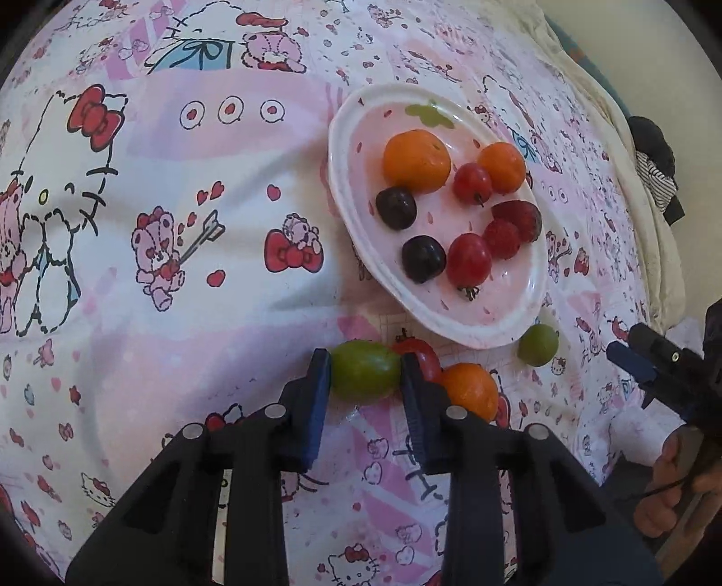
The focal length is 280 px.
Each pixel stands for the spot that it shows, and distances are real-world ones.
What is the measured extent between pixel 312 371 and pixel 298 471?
0.040 metres

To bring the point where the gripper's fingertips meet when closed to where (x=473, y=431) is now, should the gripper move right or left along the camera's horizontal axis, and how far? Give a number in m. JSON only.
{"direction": "right", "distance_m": 0.031}

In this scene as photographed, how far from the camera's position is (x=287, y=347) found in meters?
0.111

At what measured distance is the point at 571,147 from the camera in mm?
339

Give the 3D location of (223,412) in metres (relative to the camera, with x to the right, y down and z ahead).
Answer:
(-0.053, 0.047, 0.089)

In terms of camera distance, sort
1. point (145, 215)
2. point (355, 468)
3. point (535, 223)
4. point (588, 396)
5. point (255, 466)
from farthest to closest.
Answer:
1. point (588, 396)
2. point (535, 223)
3. point (355, 468)
4. point (145, 215)
5. point (255, 466)

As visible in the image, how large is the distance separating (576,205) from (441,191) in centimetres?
22.6

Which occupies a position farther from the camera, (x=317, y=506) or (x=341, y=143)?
(x=341, y=143)

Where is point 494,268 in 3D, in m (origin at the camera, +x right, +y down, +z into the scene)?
(0.102, -0.016, 0.198)

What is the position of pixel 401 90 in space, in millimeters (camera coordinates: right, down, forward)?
(28, -146, 164)

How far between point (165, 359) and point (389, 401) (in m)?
0.106

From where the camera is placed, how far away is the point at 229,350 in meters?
0.096

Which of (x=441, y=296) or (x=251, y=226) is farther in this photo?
(x=441, y=296)

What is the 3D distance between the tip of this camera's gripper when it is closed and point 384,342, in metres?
0.016

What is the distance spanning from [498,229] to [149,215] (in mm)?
216

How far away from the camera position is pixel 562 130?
34.1 cm

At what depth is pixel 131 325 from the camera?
83 millimetres

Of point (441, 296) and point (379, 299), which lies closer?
point (379, 299)

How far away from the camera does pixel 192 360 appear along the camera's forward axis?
8.8 cm

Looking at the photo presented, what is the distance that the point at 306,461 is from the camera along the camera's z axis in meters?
0.065

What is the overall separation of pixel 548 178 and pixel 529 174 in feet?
0.212

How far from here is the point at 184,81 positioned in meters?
0.096

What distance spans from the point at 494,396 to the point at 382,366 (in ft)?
0.243

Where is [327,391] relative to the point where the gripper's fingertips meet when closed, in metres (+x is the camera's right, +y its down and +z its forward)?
(-0.014, 0.005, -0.029)

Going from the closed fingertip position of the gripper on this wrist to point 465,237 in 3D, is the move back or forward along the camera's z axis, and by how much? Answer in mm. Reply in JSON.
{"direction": "forward", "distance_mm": 30}

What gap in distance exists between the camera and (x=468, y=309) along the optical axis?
168mm

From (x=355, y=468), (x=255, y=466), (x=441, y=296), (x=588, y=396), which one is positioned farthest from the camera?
(x=588, y=396)
